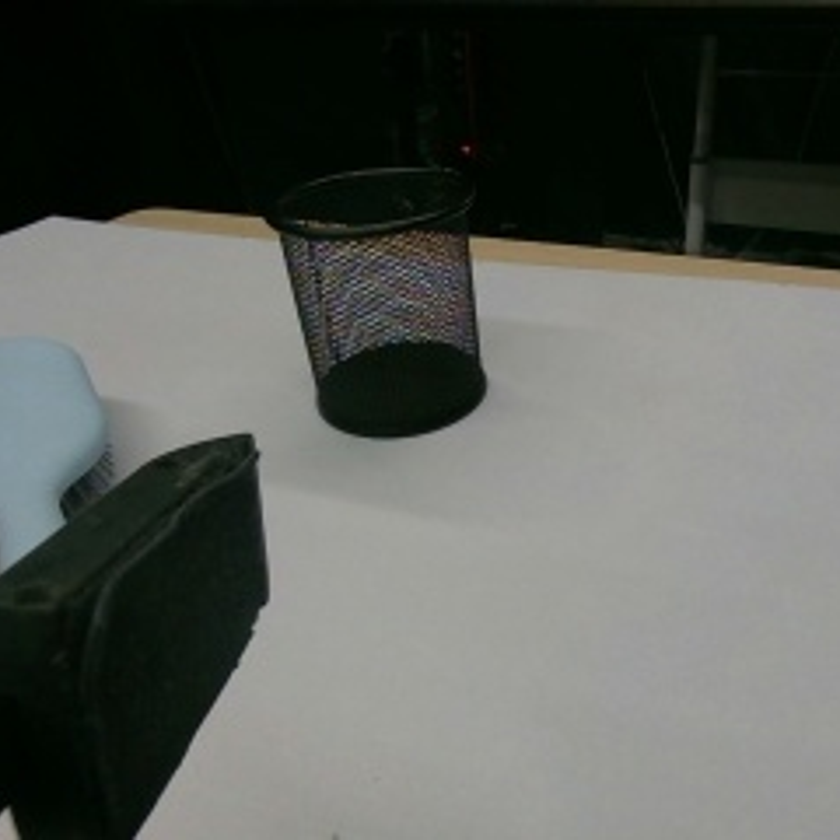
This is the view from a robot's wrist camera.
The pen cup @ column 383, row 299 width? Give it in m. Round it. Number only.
0.07
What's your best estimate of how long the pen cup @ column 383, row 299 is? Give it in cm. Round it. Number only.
12
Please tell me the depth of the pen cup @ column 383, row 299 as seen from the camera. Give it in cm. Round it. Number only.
31
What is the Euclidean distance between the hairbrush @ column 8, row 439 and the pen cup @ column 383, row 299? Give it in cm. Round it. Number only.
15
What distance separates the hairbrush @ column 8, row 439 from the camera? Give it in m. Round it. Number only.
0.29
